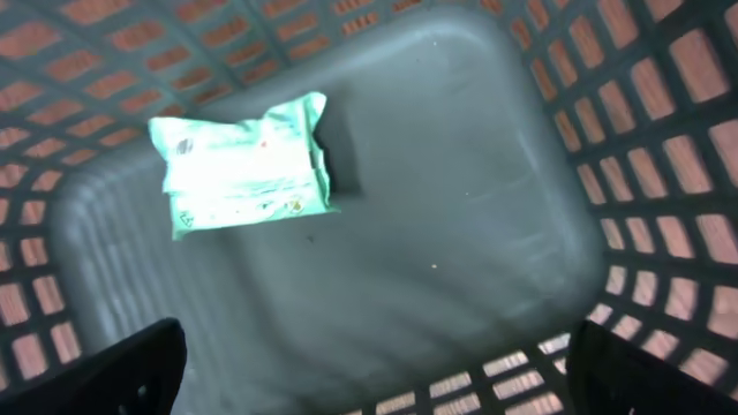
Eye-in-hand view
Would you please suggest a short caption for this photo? Pale green packet in a grey basket
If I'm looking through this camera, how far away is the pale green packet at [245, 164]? 26.3 centimetres
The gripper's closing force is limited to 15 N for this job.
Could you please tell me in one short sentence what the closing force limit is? The closing force limit is 15 N.
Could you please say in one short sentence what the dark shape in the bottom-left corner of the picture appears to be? It appears to be one of the gripper's black fingers.
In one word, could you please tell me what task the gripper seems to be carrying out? Picking
